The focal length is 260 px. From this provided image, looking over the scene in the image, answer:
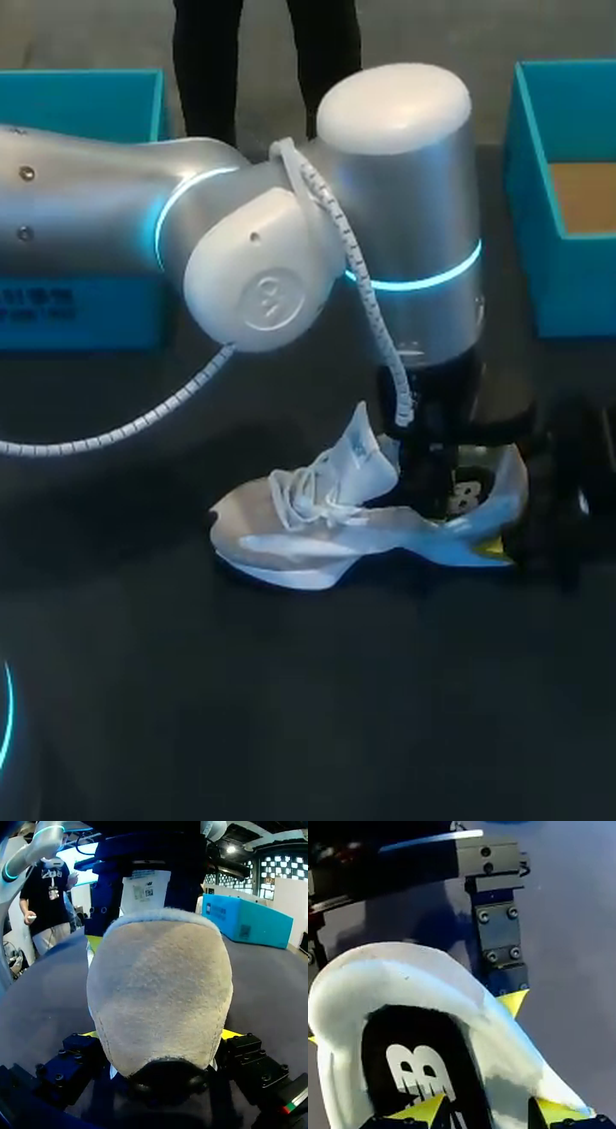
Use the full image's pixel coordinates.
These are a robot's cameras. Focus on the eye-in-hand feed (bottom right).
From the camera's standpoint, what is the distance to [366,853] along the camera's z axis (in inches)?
3.45

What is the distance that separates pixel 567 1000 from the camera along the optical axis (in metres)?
0.178

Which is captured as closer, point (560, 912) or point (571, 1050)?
point (571, 1050)

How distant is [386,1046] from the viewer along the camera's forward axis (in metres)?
0.125

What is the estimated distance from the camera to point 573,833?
0.232 meters

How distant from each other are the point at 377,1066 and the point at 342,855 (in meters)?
0.101

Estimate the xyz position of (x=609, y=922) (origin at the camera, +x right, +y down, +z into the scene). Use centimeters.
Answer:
(13.1, -5.1, 20.0)

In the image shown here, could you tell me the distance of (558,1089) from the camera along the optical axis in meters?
0.091

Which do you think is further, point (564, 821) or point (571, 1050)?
point (564, 821)

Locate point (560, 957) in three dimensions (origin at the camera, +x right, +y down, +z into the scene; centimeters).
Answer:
(7.6, -1.5, 18.8)

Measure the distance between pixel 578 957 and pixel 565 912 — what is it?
4.1cm

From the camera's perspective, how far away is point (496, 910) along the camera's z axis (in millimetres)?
116

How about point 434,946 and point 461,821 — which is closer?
point 434,946

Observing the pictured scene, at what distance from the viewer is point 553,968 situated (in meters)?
0.185

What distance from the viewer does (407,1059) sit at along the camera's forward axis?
0.126 meters

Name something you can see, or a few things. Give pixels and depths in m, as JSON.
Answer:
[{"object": "black insole", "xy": [423, 1070], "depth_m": 0.127}]

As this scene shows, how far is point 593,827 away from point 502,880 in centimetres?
23.7

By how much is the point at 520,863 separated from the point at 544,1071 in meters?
0.089
